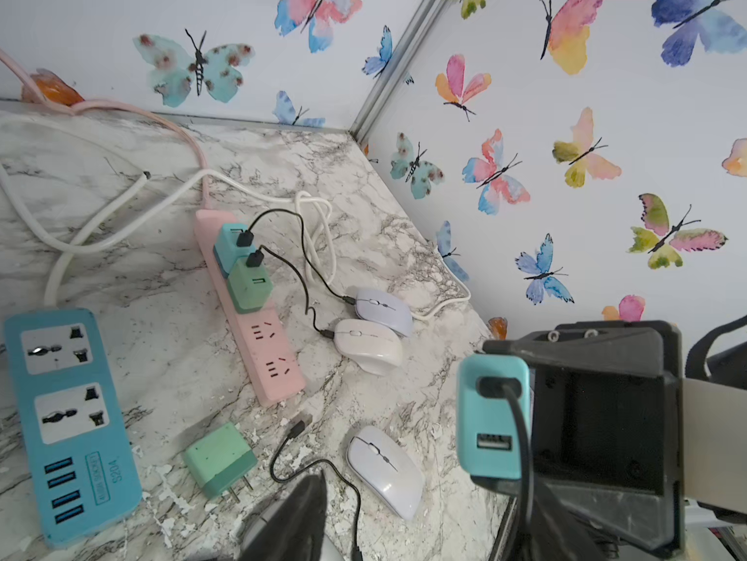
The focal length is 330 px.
From the end effector fingertips to the pink power strip @ (263, 344) it is 30.9 cm.
The distance from the fingertips to the teal charger block @ (489, 444) is 3.2 cm.
In the gripper's forward direction, the gap from the tips to the green charger @ (218, 458) measures 13.3 cm.
To grasp the blue power strip @ (84, 472), the jaws have to slide left.
With respect to the gripper tips, the lateral displacement of the green charger @ (218, 458) is 17.1 cm to the left.
